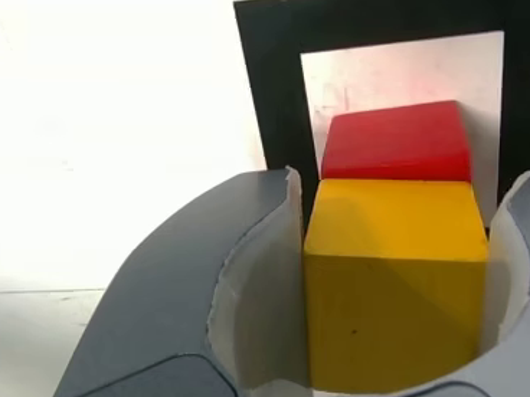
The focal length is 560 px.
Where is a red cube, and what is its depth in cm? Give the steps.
Pixel: (408, 143)
Edge pixels: (326, 137), (468, 141)
Size in the image = √((468 − 326)² + (141 − 137)²) = 142 px
Actual size ≈ 4.1 cm
Distance from the camera = focal length × actual size ÷ size in the image = 560 × 4.1 ÷ 142 = 16.2 cm
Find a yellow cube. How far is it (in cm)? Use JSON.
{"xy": [395, 248], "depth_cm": 12.0}
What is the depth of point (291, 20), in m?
0.17
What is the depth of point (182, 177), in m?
0.21
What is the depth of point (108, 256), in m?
0.23
